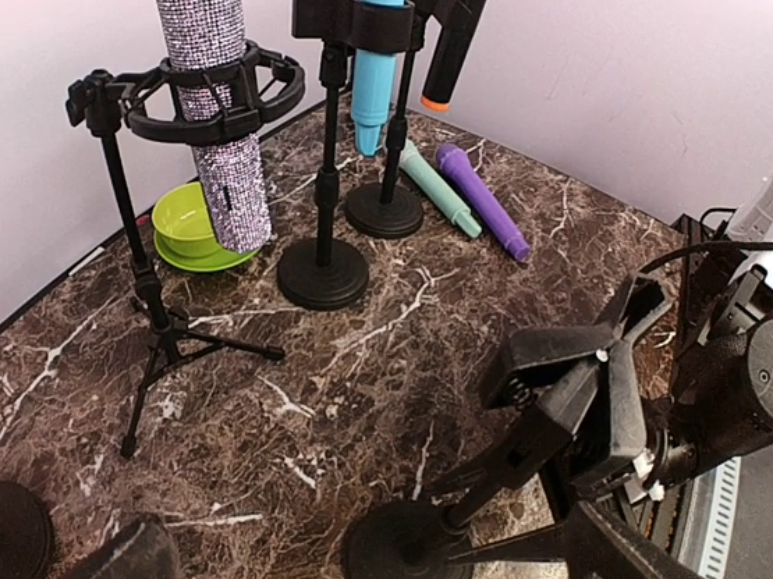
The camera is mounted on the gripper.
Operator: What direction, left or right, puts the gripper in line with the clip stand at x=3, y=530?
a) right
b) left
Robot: b
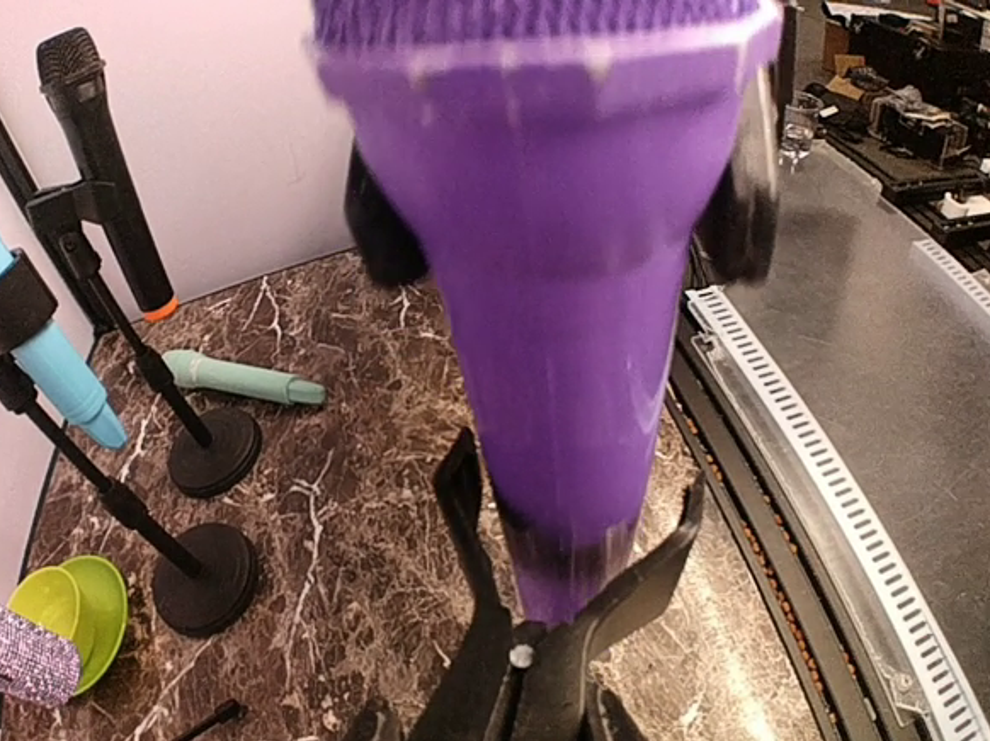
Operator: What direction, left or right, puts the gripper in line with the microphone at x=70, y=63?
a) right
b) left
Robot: b
